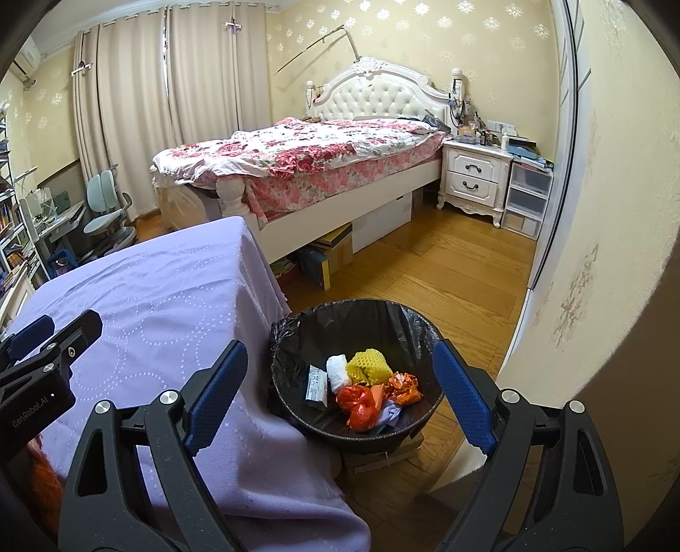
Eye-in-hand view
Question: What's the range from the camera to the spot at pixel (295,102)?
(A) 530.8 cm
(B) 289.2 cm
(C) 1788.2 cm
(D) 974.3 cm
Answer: B

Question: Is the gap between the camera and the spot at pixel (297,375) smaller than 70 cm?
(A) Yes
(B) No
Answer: A

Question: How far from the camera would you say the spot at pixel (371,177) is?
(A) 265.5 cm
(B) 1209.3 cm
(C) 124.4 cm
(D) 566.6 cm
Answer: C

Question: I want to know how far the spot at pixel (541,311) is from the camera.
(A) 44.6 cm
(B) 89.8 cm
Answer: A

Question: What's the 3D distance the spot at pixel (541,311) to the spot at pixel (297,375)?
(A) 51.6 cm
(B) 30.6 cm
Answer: A

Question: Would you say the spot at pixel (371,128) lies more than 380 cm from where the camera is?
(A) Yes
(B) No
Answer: B

